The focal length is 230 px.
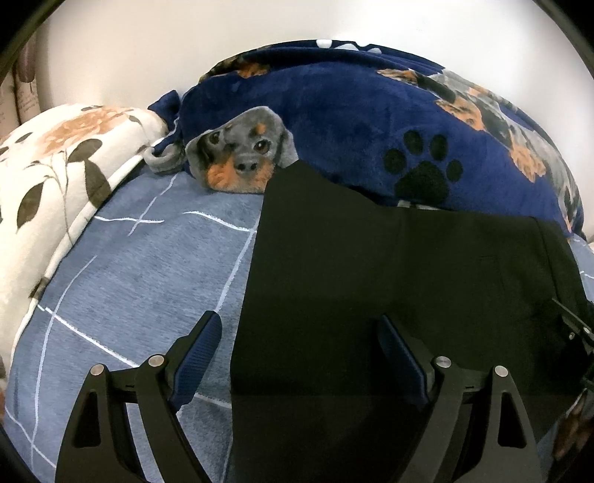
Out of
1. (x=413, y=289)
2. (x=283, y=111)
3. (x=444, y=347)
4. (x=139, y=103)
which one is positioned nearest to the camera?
(x=444, y=347)

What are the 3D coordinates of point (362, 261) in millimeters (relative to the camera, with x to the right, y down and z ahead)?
(38, 6, 133)

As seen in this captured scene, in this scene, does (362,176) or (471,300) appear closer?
(471,300)

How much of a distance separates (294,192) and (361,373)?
12.4 centimetres

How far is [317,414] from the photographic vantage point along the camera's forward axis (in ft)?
0.281

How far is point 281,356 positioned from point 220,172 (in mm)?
171

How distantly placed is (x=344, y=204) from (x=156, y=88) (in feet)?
1.360

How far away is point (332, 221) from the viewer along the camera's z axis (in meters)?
0.146

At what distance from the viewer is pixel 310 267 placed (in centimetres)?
12.6

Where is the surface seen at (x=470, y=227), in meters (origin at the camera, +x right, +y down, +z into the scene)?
(0.141, -0.019, 0.146)

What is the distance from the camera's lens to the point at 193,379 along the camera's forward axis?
0.238 feet

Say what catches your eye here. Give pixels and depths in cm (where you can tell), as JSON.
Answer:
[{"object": "blue checked bedsheet", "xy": [141, 268], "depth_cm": 14.3}, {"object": "white floral pillow", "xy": [55, 178]}, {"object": "navy dog-print blanket", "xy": [371, 123], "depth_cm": 16.2}]

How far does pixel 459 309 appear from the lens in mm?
116

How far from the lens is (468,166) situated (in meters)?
0.158

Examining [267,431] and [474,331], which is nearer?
[267,431]

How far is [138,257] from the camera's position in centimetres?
14.9

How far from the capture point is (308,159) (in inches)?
7.10

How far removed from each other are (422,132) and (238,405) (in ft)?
0.760
